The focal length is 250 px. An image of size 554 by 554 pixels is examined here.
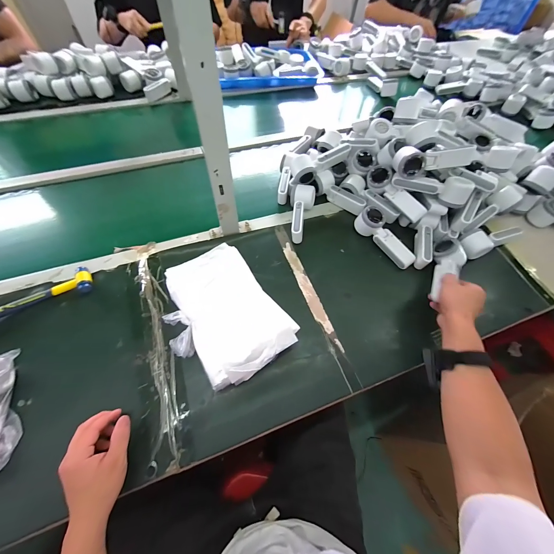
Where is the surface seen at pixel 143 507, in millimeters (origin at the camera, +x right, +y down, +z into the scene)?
(-289, 501, 538)

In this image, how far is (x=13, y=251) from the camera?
0.913 meters

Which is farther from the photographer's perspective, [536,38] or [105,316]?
[536,38]

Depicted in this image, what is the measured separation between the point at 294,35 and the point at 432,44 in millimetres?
646

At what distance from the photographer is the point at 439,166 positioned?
0.567 metres

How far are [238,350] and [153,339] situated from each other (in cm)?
16.9

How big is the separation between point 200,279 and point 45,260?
3.114 ft

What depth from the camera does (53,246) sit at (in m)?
0.997

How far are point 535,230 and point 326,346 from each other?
0.707 m

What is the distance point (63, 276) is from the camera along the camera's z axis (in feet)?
1.749

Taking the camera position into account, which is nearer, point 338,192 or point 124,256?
point 124,256

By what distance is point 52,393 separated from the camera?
1.418ft

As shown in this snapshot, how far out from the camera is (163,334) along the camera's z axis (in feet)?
1.538

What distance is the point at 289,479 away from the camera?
1.590 feet

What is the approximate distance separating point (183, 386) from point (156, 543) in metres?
0.386

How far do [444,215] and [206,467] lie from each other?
0.847 metres

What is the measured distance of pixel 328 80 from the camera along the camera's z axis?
109.3cm

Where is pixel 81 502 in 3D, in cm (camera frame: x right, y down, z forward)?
(-24.5, 28.3, 31.1)

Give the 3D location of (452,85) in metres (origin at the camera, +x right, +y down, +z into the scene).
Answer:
(0.719, -0.782, 1.015)

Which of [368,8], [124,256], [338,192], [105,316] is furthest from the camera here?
[368,8]

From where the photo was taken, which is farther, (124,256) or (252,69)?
(252,69)

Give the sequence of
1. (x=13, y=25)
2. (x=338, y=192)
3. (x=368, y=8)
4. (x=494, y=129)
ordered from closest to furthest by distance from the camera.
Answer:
(x=338, y=192) < (x=494, y=129) < (x=13, y=25) < (x=368, y=8)

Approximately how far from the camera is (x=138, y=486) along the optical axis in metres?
0.361
